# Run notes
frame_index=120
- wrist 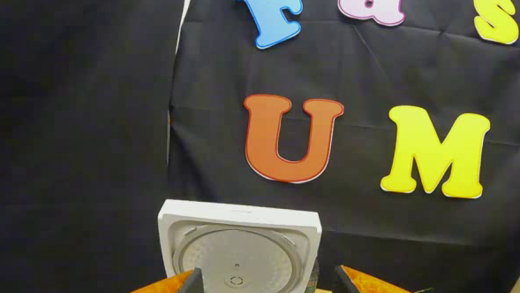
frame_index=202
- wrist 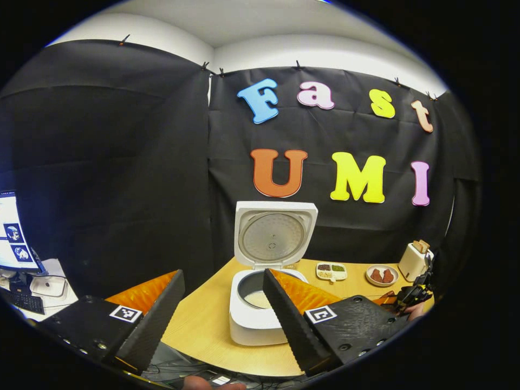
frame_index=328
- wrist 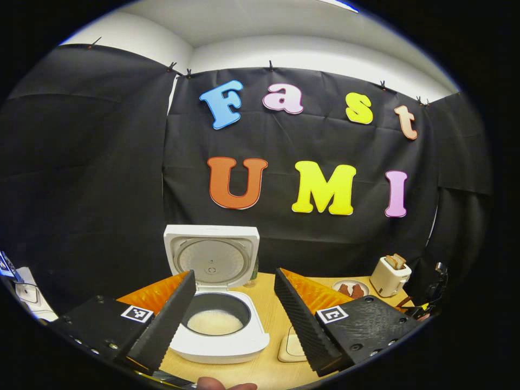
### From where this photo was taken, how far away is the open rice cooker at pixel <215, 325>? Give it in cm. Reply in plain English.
About 35.4 centimetres.

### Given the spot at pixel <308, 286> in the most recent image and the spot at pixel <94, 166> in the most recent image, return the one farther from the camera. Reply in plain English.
That would be the spot at pixel <94, 166> in the most recent image.

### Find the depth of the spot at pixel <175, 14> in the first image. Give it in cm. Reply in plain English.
Around 86.6 centimetres.

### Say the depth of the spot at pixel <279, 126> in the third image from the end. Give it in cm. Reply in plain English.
Approximately 85.0 centimetres.

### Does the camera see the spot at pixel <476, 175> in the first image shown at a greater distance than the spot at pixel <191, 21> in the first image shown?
No.

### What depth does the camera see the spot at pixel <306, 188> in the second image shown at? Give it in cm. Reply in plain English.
89.5 centimetres from the camera.

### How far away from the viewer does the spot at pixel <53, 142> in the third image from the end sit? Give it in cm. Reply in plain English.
It's 60.9 centimetres away.

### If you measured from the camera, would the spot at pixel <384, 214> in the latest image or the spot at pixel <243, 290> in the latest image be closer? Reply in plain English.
Should be the spot at pixel <243, 290> in the latest image.

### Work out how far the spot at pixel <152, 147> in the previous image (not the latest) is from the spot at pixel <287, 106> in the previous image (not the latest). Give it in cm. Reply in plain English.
I get 75.1 centimetres.

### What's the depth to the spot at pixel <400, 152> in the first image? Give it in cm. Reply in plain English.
72.9 centimetres, roughly.

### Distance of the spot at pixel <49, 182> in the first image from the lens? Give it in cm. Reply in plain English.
Estimated at 60.2 centimetres.

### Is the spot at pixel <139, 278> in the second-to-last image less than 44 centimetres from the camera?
No.

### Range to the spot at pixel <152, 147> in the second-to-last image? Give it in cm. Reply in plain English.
The depth is 64.6 centimetres.

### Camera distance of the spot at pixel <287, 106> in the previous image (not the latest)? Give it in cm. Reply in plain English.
Depth: 85.3 centimetres.

